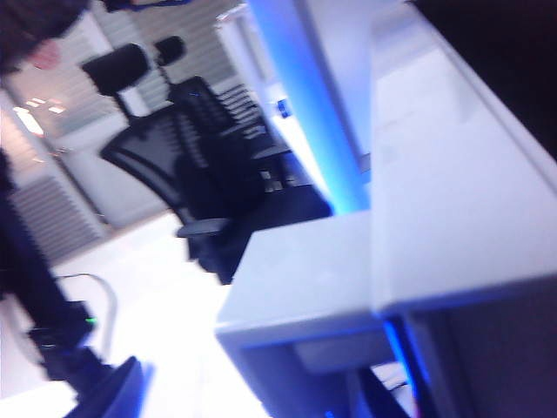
* **camera range gap the spot at (63, 201) over the spot at (342, 113):** 2.88 m
* **the spot at (134, 161) depth from viewpoint:** 1.56 m
* **the spot at (188, 219) depth:** 1.67 m
* **the spot at (294, 186) camera range:** 1.80 m
* **depth to the spot at (22, 144):** 3.19 m
* **measured depth of the spot at (226, 243):** 1.58 m
